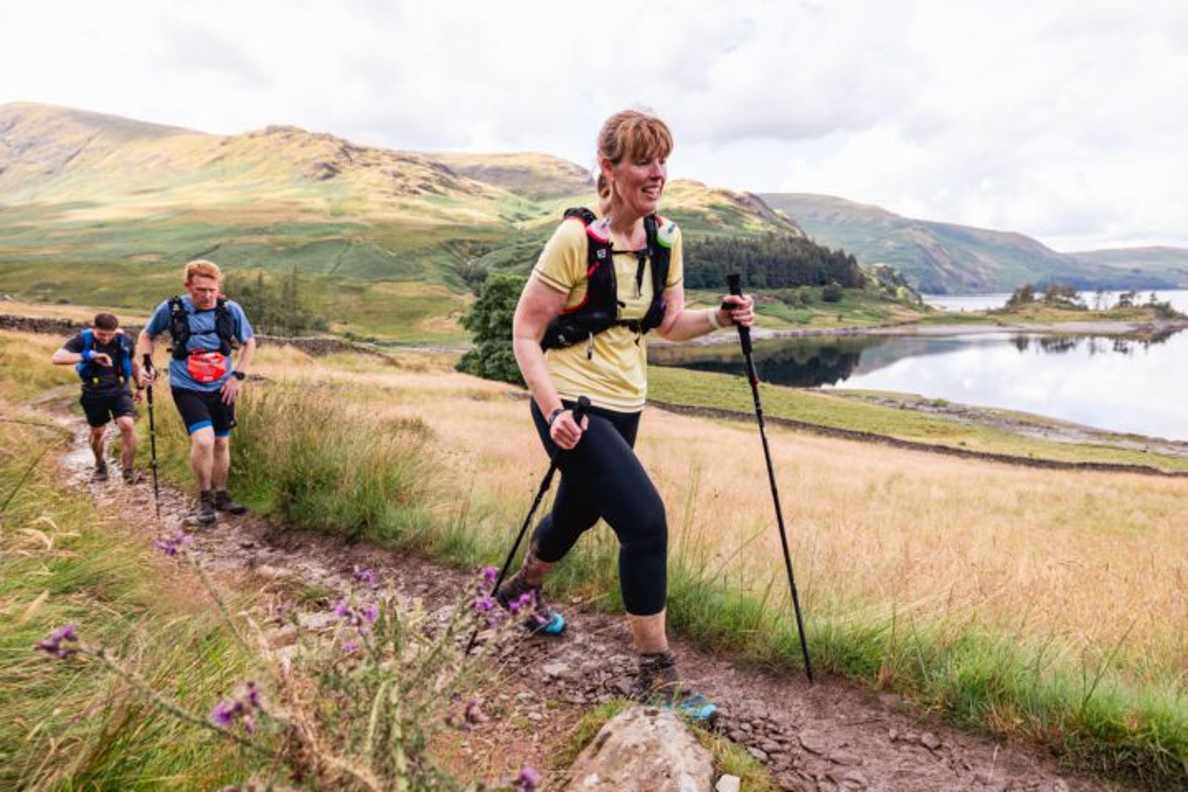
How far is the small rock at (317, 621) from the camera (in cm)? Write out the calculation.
Edge pixels: (298, 621), (337, 617)
Real size: about 25.2 cm
Size in the image = sqrt((337 - 298)^2 + (621 - 617)^2) = 39 px
Focal length: about 650 px
Depth = focal length * real size / size in the image = 650 * 25.2 / 39 = 420.0 cm
